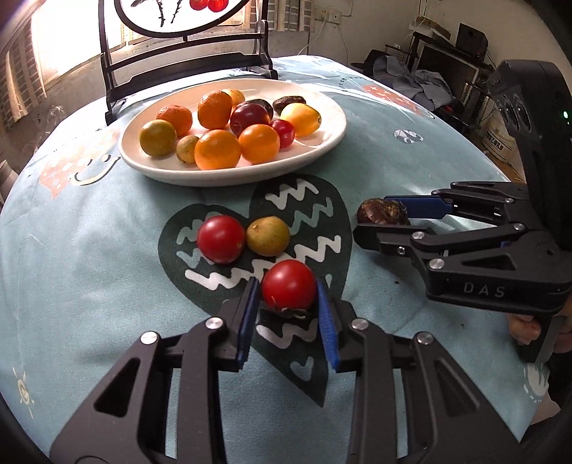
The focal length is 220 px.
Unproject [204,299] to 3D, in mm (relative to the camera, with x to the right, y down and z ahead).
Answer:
(-49, 44, 121)

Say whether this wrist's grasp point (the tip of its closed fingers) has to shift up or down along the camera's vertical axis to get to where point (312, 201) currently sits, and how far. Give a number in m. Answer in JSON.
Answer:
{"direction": "up", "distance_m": 0.055}

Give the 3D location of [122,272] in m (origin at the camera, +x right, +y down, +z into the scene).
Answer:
(-0.117, 0.033, 0.122)

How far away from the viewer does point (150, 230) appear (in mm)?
145

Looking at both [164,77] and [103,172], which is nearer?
[103,172]

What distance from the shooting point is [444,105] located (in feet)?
2.34

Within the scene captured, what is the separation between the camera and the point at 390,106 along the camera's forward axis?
324mm

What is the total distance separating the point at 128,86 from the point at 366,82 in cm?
52.6

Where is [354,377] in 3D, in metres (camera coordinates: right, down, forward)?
(0.038, 0.084, 0.096)

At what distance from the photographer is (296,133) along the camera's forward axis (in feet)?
0.69

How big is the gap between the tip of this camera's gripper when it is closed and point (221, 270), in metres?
0.04

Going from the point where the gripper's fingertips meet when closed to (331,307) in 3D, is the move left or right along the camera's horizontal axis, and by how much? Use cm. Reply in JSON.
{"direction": "right", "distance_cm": 2.1}

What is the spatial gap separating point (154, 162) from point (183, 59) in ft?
3.13

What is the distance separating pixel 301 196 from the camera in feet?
0.57

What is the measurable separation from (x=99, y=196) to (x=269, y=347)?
21.3cm

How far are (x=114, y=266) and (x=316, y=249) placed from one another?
0.15m

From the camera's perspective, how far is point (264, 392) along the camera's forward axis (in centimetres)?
9.0

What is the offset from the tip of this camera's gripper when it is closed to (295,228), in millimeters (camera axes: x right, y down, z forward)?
(7, -33, 29)

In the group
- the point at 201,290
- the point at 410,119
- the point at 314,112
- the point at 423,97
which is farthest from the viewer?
the point at 423,97

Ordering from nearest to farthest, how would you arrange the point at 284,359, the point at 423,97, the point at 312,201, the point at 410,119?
the point at 284,359 < the point at 312,201 < the point at 410,119 < the point at 423,97

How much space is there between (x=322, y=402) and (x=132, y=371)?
0.305 ft

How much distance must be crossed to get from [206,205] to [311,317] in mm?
112

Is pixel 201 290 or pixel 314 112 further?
pixel 314 112

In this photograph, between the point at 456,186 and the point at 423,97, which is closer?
the point at 456,186

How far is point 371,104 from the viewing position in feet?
1.03

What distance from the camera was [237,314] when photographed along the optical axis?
86 millimetres

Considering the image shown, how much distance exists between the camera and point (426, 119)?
32.5 centimetres
